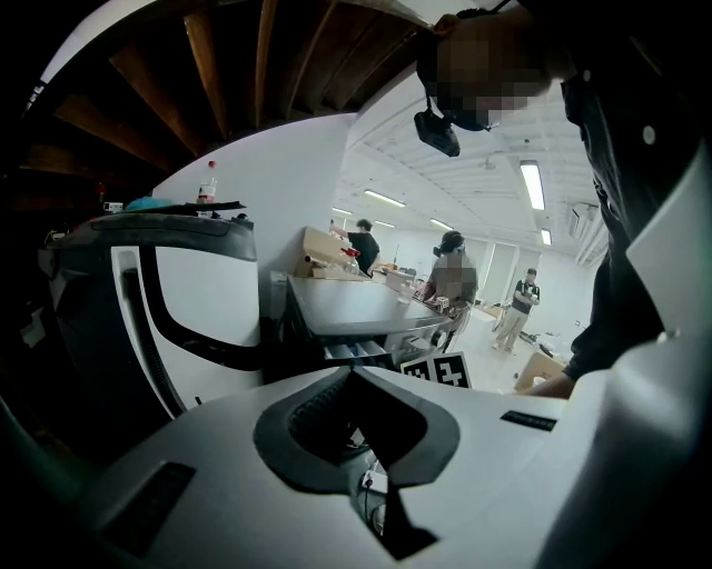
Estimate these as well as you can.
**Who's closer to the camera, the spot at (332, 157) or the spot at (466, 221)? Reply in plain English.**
Closer: the spot at (332, 157)

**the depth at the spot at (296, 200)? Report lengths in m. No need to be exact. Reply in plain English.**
1.5m or so.

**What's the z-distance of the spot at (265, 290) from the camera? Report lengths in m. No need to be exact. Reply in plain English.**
It's 1.6m away.

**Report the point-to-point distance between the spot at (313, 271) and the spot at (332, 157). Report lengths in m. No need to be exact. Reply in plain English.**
roughly 1.3m

